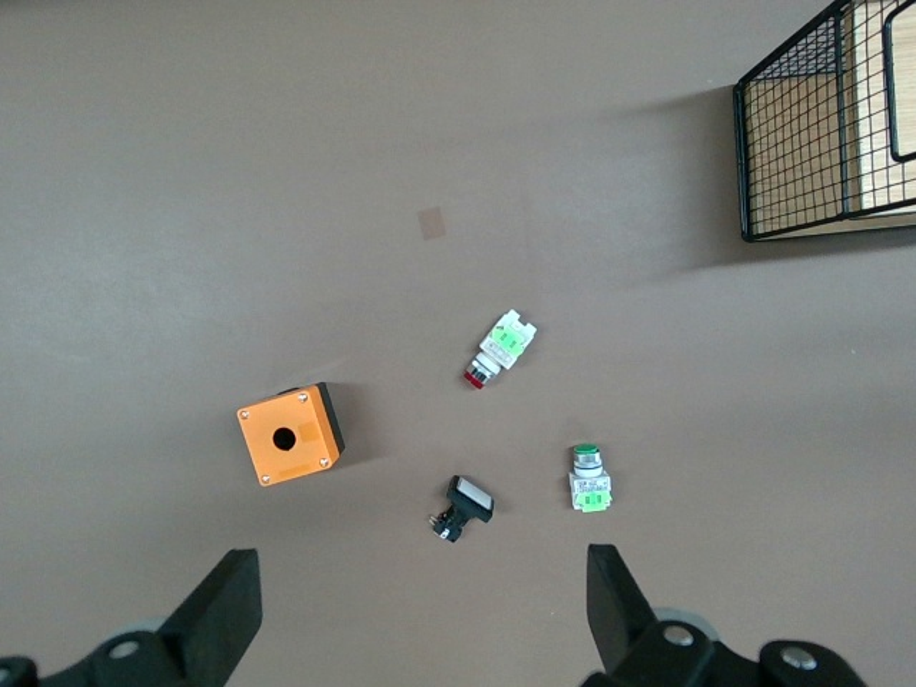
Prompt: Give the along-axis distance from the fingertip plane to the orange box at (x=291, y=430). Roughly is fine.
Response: 0.35 meters

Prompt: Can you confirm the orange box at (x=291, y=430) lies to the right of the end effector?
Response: no

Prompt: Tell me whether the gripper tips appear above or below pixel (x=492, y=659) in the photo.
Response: above

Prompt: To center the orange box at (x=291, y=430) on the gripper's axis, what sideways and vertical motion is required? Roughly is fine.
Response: left: 0.15 meters, down: 0.04 meters

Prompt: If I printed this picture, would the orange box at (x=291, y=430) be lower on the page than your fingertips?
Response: no

